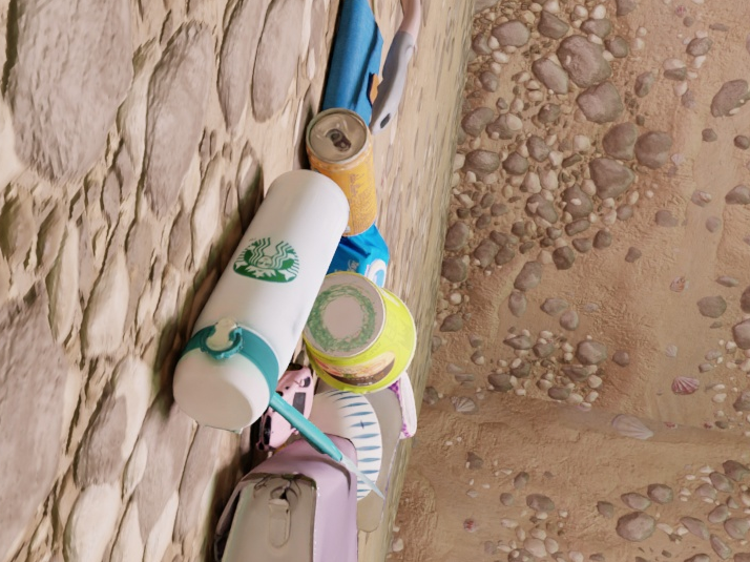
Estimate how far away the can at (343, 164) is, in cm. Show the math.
Opposite edges: (335, 107), (346, 236)
Actual size across the view ≈ 12.0 cm
Apparent size = √((346 - 335)² + (236 - 107)²) = 129 px
Focal length ≈ 960 px
Depth = focal length · actual size / apparent size = 960 · 12.0 / 129 = 89.3 cm
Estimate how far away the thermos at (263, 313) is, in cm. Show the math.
Opposite edges: (326, 178), (200, 425)
Actual size across the view ≈ 18.7 cm
Apparent size = √((326 - 200)² + (425 - 178)²) = 277 px
Depth = focal length · actual size / apparent size = 960 · 18.7 / 277 = 64.8 cm
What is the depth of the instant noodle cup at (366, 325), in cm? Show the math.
Opposite edges: (358, 273), (358, 393)
Actual size across the view ≈ 11.2 cm
Apparent size = 393 - 273 = 120 px
Depth = focal length · actual size / apparent size = 960 · 11.2 / 120 = 89.6 cm
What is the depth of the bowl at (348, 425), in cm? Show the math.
Opposite edges: (319, 393), (384, 497)
Actual size across the view ≈ 12.4 cm
Apparent size = √((384 - 319)² + (497 - 393)²) = 123 px
Depth = focal length · actual size / apparent size = 960 · 12.4 / 123 = 96.8 cm
